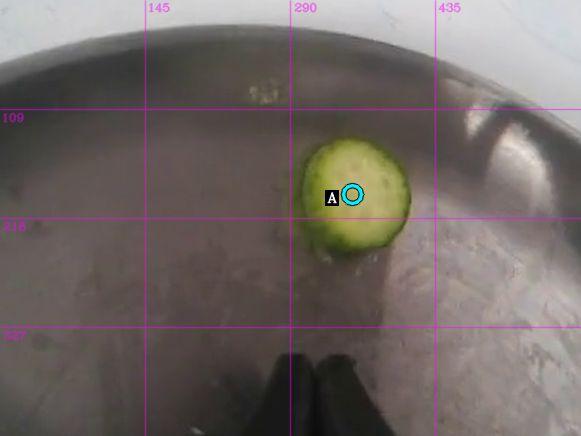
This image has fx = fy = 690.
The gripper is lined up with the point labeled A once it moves 8 mm right and 28 mm up.
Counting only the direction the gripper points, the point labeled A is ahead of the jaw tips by 34 mm.
